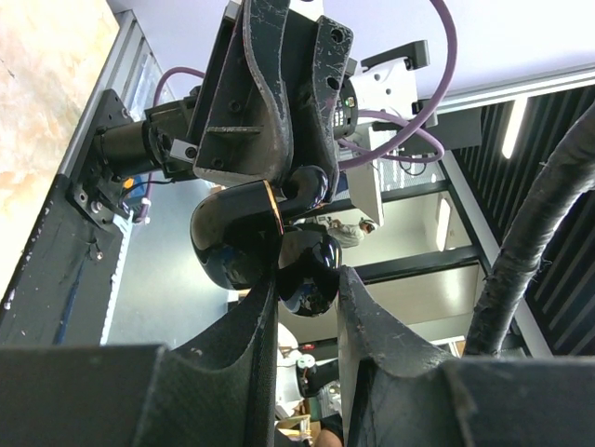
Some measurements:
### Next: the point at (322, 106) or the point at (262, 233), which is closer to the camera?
The point at (262, 233).

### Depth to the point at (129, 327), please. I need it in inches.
Approx. 18.9 inches.

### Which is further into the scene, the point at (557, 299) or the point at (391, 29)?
The point at (557, 299).

